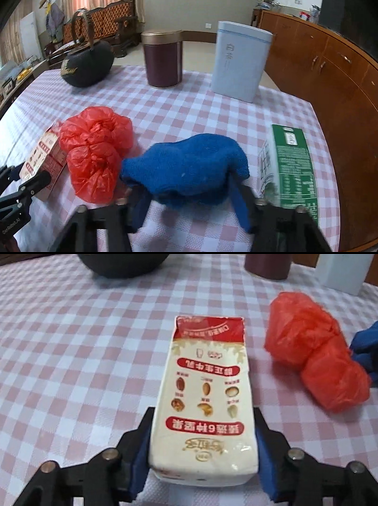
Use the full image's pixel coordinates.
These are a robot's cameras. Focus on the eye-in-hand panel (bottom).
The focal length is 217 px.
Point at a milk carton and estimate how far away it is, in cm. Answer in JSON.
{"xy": [206, 400], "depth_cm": 11.1}
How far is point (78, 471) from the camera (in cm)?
6.5
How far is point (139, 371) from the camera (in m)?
0.164
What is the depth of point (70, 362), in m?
0.165
